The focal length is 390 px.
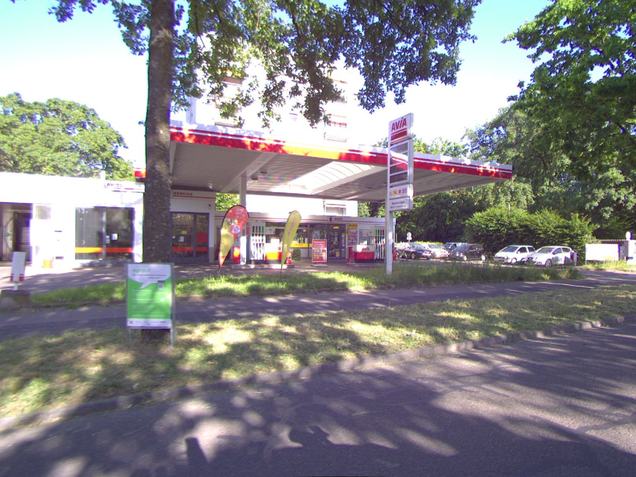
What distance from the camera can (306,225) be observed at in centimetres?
2877

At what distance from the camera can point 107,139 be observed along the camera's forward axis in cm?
4513

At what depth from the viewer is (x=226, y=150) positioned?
636 inches

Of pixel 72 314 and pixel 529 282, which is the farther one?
pixel 529 282

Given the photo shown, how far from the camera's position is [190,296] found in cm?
1090

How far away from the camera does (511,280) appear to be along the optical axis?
50.8 ft

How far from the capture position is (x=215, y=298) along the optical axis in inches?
432

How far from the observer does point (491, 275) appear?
16423 mm

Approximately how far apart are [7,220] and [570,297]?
30644mm

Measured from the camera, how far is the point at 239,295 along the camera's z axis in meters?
11.3

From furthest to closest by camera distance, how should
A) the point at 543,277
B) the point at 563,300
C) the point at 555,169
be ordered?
1. the point at 555,169
2. the point at 543,277
3. the point at 563,300

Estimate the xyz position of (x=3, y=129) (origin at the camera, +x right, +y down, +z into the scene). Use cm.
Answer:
(-3146, -1053, 4156)

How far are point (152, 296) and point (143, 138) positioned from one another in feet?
6.99

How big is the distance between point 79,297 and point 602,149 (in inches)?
773

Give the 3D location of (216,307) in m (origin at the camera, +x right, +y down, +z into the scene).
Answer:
(-2.37, 1.56, 9.37)

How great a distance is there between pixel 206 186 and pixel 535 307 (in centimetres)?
2171

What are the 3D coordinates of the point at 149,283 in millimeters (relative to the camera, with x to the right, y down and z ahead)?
(-2342, 606, 5634)

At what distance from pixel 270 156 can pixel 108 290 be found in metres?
8.69

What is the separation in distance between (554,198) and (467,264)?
34121 mm

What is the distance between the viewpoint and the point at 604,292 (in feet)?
37.1

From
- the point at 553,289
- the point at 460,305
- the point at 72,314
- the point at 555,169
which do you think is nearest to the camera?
the point at 72,314

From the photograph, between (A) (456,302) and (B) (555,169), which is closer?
(A) (456,302)
